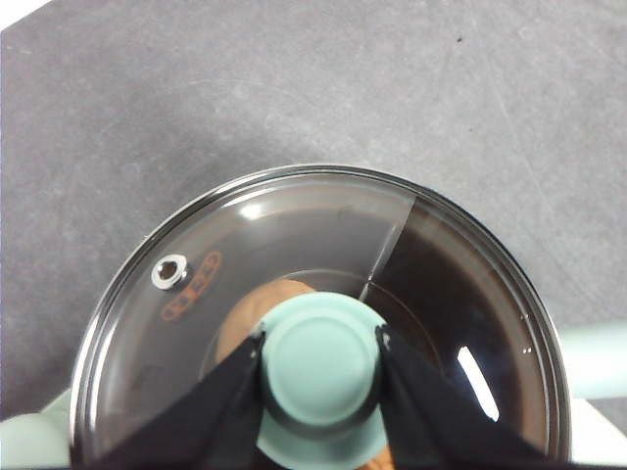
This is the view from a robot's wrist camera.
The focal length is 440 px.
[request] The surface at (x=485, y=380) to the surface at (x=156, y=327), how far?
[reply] approx 111 millimetres
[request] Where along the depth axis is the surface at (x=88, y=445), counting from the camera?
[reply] Roughly 137 millimetres from the viewpoint.
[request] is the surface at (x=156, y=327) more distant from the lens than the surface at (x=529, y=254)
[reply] nope
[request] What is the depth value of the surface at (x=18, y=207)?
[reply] It's roughly 328 millimetres from the lens.
